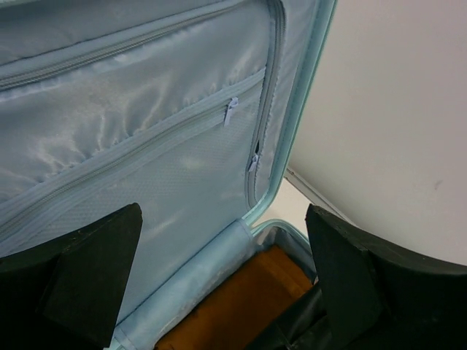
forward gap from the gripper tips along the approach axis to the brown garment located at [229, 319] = 0.042 m
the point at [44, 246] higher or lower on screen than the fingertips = lower
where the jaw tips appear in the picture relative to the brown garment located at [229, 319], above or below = above
